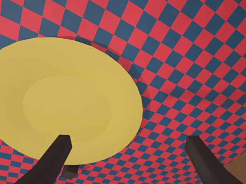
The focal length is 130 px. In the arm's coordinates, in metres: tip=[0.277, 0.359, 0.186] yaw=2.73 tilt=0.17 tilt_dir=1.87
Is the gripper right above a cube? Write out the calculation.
Cube: at (69, 171)
Spot straight below the gripper: (119, 85)
Gap right in the picture ≈ -0.113 m
Gap up in the picture ≈ -0.192 m
Picture right, in the arm's axes = (cos(yaw), sin(yaw)) = (cos(2.73), sin(2.73)) = (-0.916, 0.400)
Picture up, in the arm's axes = (-sin(yaw), cos(yaw)) = (-0.400, -0.916)
Move = gap right × picture right + gap up × picture up = -0.113 × (-0.916, 0.400) + (-0.192) × (-0.400, -0.916) = (0.180, 0.131) m
Goal = tip + move = (0.277, 0.359) + (0.180, 0.131) = (0.457, 0.490) m
Length of the move = √(0.180² + 0.131²) = 0.223 m
Lined up (within 0.02 m)? 0.223 ≥ 0.02, so no
